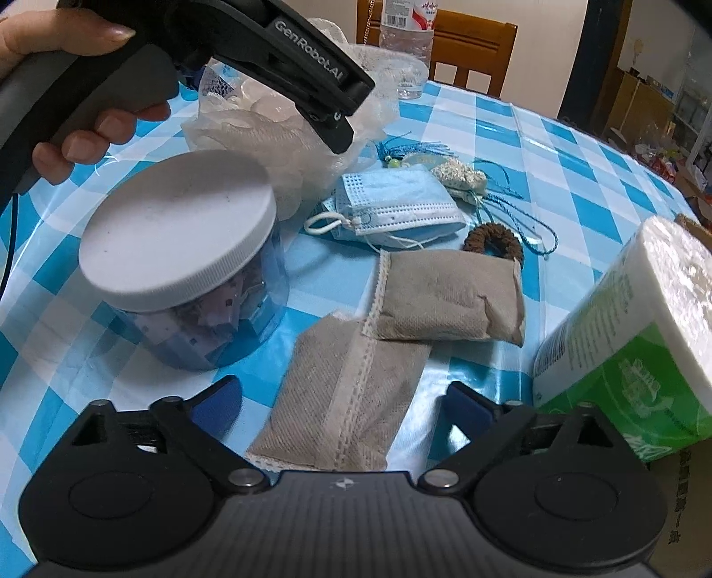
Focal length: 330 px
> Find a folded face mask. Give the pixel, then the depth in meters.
(x=396, y=209), 0.195 m
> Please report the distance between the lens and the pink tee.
no pink tee visible
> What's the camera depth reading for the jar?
0.115 m
